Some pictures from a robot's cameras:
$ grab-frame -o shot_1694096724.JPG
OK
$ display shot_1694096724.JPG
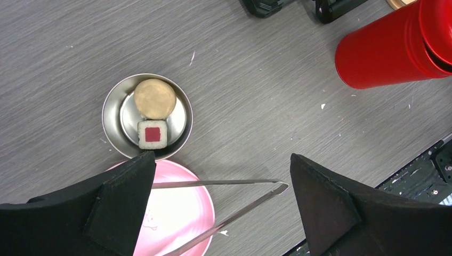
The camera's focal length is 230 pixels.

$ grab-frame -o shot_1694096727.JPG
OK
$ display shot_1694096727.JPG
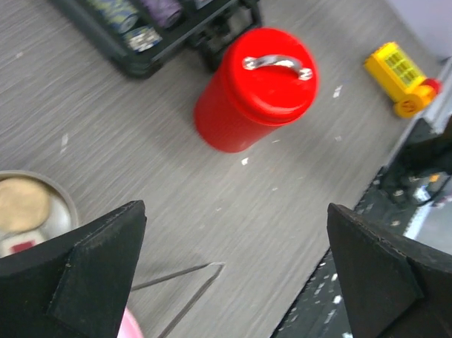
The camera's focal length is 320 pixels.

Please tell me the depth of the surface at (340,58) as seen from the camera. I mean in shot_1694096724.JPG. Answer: 39.7 centimetres
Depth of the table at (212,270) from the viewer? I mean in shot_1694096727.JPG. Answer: 43.2 centimetres
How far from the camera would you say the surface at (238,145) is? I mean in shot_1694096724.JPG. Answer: 38.6 centimetres
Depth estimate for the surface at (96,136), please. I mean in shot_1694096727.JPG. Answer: 41.7 centimetres
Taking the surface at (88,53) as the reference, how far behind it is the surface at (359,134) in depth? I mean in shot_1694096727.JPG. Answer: 13.6 centimetres
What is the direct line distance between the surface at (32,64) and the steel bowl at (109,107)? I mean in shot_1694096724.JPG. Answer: 13.9 centimetres
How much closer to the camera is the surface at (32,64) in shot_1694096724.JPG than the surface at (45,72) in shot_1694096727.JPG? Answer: 8.4 centimetres
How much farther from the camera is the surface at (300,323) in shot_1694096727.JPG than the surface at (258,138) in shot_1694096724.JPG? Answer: 6.5 centimetres
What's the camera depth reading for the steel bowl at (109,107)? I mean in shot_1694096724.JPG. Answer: 30.6 centimetres
